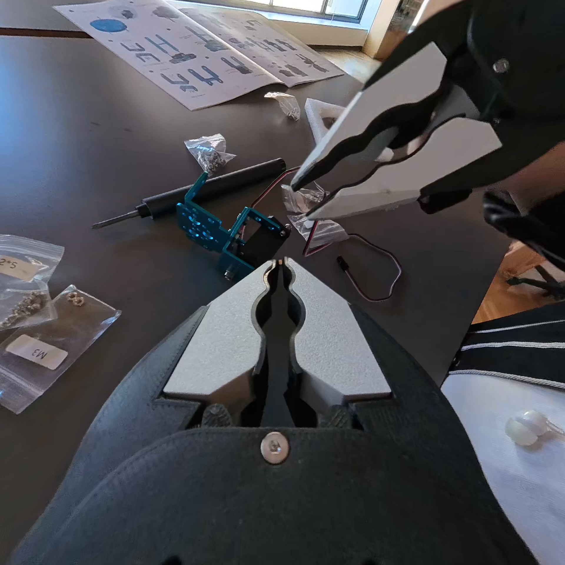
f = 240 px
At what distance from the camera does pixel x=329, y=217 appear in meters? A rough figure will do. 0.15 m
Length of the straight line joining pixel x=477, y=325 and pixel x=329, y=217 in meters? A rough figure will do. 0.20 m
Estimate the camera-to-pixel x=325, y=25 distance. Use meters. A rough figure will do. 3.83 m
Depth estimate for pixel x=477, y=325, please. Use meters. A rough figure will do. 0.23 m
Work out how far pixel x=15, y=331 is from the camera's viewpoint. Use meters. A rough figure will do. 0.13 m
